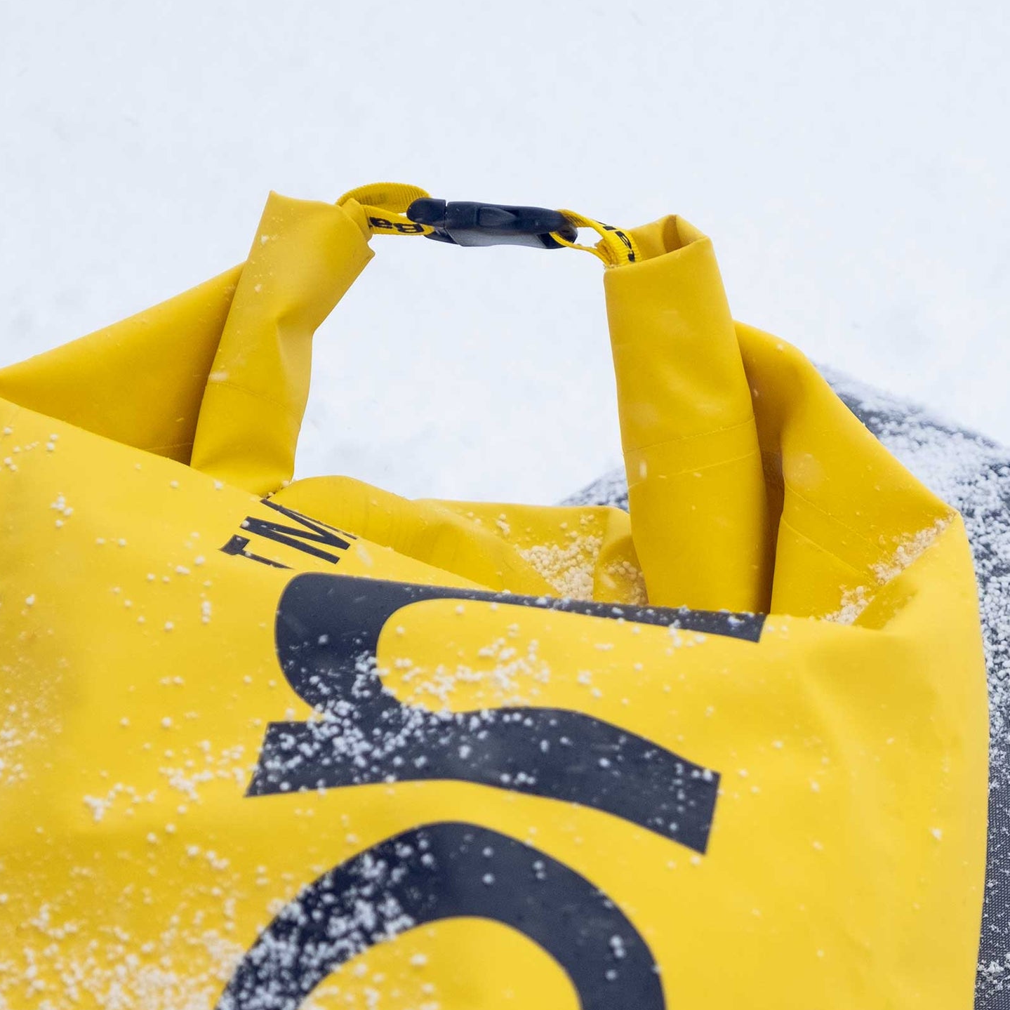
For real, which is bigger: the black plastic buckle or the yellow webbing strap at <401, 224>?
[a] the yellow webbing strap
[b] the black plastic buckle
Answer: a
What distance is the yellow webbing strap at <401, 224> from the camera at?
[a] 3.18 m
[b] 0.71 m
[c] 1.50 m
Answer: b
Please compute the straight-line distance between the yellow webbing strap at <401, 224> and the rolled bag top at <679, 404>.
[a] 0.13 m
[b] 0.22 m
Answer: a
